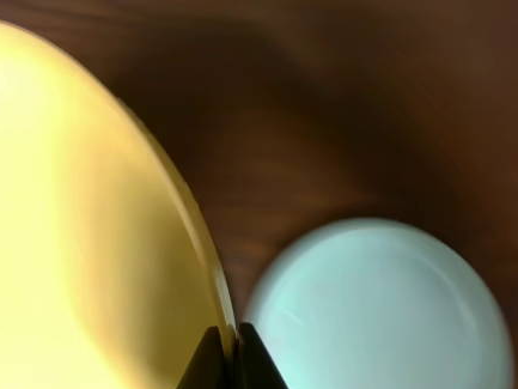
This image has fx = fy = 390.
Question: How distant is the mint green plate at pixel (373,312) from the gripper fingertips? Answer in centimeters. No need to be exact. Return JSON.
Answer: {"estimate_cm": 23}

